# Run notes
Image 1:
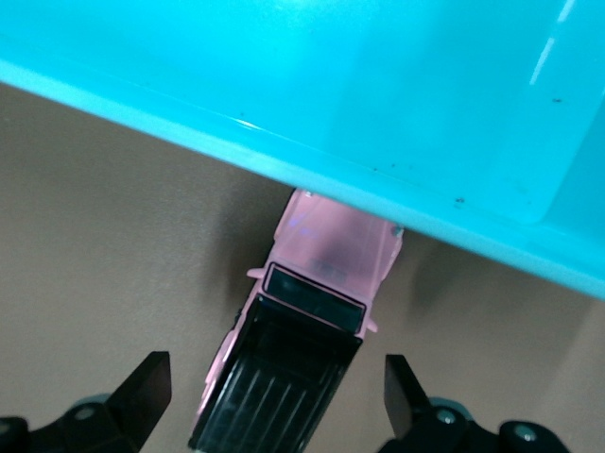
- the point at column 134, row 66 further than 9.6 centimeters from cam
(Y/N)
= Y.
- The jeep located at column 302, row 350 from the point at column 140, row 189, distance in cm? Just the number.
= 10.9
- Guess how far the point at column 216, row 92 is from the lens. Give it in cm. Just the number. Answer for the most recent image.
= 16.6
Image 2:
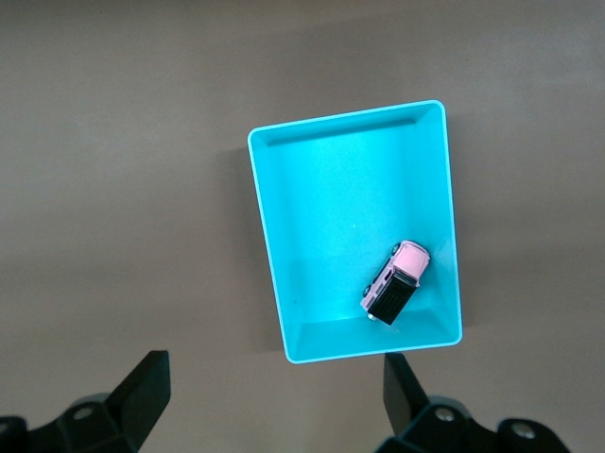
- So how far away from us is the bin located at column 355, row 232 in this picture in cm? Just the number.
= 58.0
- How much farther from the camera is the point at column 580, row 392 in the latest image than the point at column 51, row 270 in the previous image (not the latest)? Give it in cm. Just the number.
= 43.0
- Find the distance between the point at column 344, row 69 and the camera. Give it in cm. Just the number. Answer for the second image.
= 53.5
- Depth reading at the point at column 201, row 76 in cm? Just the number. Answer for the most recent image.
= 54.4
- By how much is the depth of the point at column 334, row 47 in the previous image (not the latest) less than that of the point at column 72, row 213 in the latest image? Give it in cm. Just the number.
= 42.9
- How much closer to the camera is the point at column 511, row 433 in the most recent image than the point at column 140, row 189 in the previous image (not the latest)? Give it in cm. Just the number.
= 7.9
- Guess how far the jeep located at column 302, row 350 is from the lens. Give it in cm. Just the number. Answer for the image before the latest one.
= 13.5
